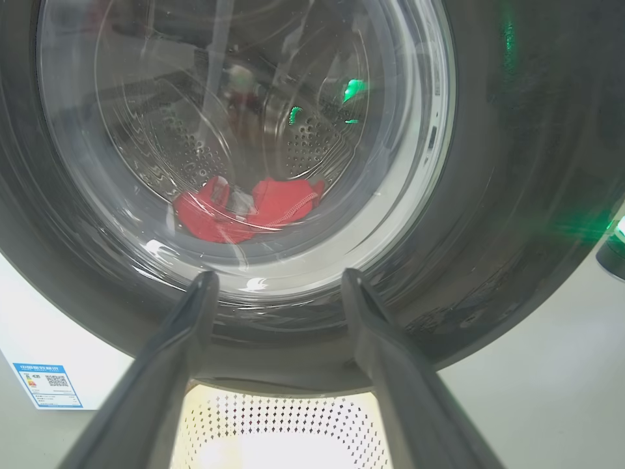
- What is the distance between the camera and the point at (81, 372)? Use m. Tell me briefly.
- The range from the camera to the point at (81, 372) is 0.394 m.
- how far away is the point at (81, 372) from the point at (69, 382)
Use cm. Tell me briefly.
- Going straight from the point at (69, 382) to the point at (81, 372) covers 3.3 cm.
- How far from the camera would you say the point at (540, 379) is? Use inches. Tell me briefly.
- From where the picture was taken, the point at (540, 379) is about 26.6 in away.
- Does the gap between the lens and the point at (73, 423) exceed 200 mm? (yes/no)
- yes
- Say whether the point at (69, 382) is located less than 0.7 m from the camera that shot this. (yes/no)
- yes
